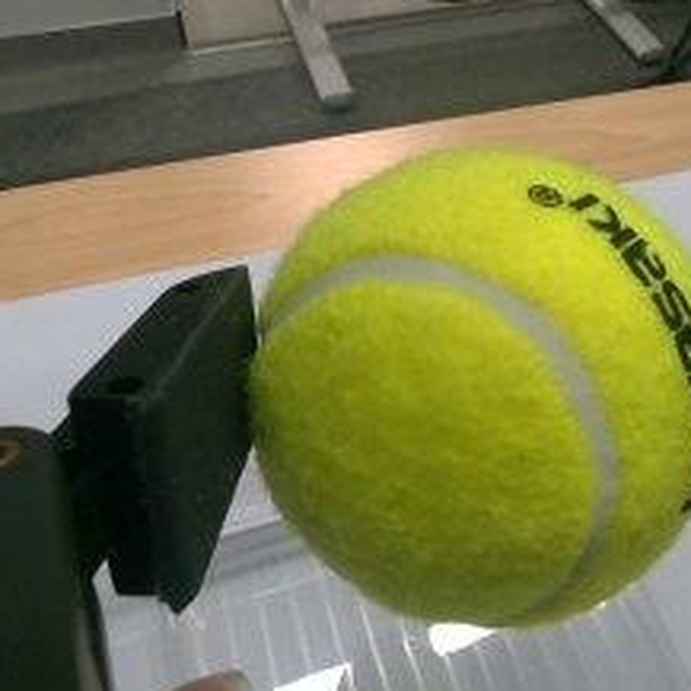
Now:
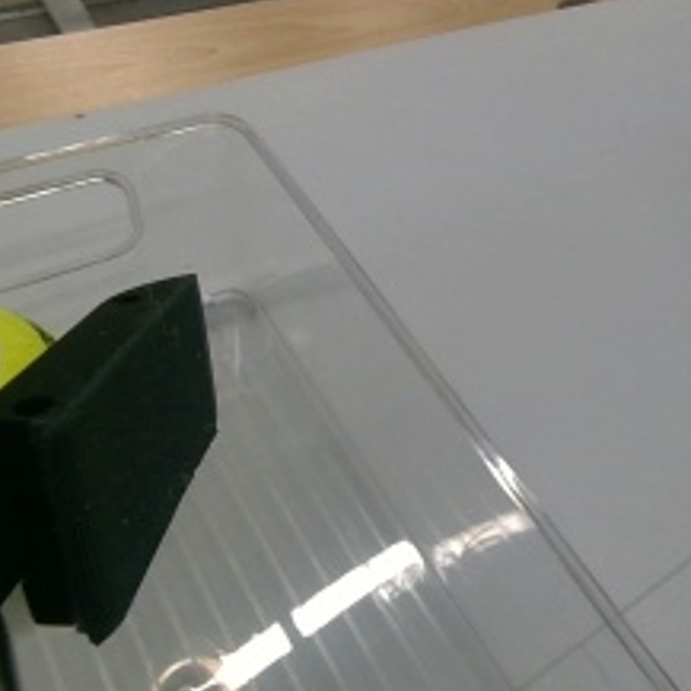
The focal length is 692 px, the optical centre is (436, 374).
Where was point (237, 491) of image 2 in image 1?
[563, 677]
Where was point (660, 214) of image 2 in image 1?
out of view
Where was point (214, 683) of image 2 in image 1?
out of view
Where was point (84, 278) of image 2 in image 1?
hidden
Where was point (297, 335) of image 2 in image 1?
hidden
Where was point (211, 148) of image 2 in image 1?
hidden
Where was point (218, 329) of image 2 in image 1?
hidden
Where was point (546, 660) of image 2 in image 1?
out of view
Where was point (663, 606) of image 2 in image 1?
out of view
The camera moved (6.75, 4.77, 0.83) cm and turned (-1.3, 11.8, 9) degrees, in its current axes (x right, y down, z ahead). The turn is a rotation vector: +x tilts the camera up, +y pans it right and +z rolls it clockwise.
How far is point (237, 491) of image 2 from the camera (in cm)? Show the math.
Same point in image 1: (563, 677)
Lens distortion: small
Corrected for the turn = (563, 677) rotated by (1.3, -11.8, -9) degrees = (462, 640)
Shift in x = 462 − 237 = 225 px
Pixels from centre = 462 − 436 = 26 px
Depth = (focal length × move right − pixels from centre × move ahead) ÷ shift = (692 × 6.75 − 26 × 0.83) ÷ 225 = (4671 − 21.58) ÷ 225 = 4649.42 ÷ 225 = 20.7 cm
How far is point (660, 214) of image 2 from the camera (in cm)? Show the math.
Same point in image 1: out of view, so can't triangulate
Depth by eye ≈ 32.4 cm
